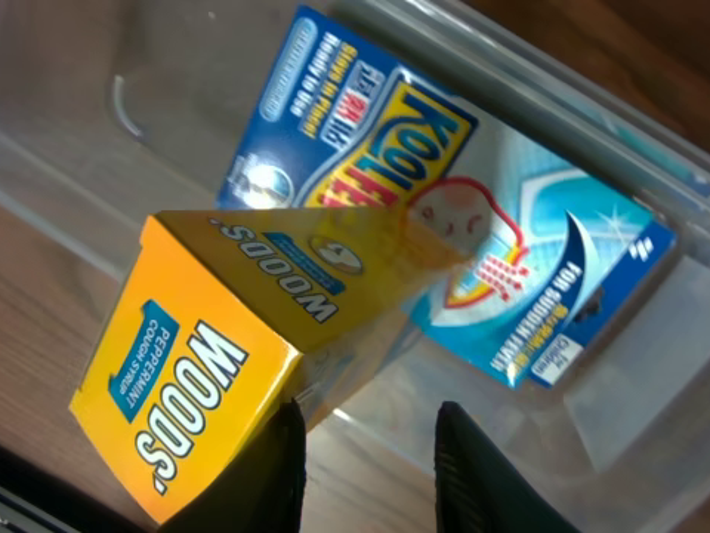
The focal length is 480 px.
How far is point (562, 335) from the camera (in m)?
0.23
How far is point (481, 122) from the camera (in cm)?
19.8
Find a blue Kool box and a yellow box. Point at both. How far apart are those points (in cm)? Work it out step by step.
Blue Kool box: at (366, 138), depth ≈ 20.8 cm
Yellow box: at (258, 319), depth ≈ 8.8 cm
Offset in the image plane ≈ 6.7 cm
Depth offset = 20.8 - 8.8 = 12.0 cm
Distance = √(offset in the image plane² + depth offset²) = √(6.7² + 12.0²) = 13.7 cm
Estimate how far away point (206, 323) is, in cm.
9.3
